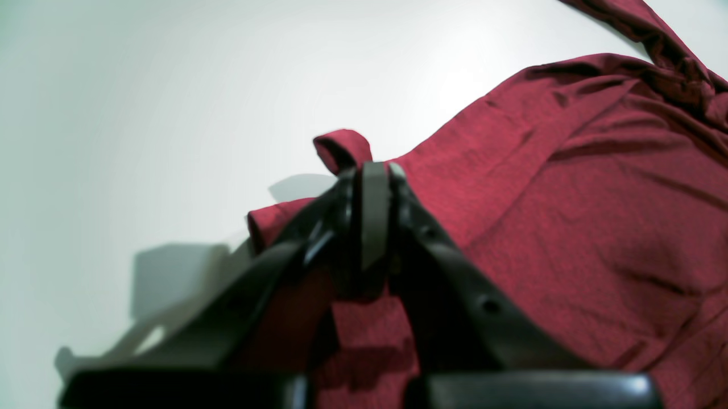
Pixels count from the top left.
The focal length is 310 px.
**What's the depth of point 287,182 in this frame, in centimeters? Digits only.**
18.9

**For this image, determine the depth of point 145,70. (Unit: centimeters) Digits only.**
20.0

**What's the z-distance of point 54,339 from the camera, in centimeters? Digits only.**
13.6

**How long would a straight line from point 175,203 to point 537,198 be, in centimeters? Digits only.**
22.9

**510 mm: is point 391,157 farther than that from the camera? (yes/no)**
no

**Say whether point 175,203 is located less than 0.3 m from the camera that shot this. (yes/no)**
yes

